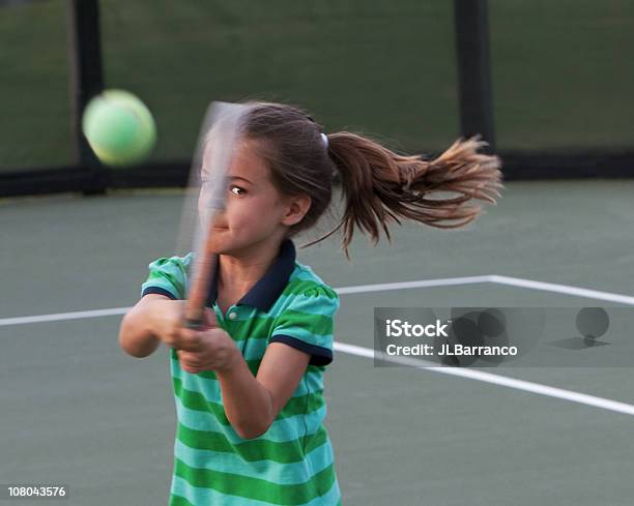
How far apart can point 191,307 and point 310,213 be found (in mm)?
1514

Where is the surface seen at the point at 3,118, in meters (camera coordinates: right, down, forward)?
(-2.02, -0.87, 18.78)

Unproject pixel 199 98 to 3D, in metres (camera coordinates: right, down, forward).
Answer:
(-0.77, -1.01, 19.17)

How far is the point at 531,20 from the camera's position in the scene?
18781 mm

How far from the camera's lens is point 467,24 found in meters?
18.8

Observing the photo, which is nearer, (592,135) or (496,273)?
(496,273)

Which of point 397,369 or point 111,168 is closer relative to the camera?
point 397,369

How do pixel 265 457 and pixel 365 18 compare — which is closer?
pixel 265 457

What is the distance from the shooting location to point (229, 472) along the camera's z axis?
5.03m

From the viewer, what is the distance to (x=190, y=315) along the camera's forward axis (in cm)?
370

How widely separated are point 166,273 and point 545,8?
1384cm

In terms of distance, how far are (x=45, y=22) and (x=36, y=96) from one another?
489 millimetres

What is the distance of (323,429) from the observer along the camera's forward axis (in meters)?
5.29

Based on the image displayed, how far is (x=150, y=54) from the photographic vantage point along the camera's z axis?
19.1 meters

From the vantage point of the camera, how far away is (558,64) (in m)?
18.9

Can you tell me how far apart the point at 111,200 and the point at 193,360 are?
15237 mm

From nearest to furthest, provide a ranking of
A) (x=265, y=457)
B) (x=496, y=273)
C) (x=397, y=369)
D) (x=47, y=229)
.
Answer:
1. (x=265, y=457)
2. (x=397, y=369)
3. (x=496, y=273)
4. (x=47, y=229)

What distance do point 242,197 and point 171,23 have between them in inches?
563

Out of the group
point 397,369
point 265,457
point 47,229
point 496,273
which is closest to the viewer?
point 265,457

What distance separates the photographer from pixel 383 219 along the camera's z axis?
5.68m

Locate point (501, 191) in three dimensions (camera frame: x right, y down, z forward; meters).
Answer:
(1.19, -0.39, 18.72)

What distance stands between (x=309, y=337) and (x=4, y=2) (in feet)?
46.3

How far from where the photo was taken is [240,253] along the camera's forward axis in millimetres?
4980
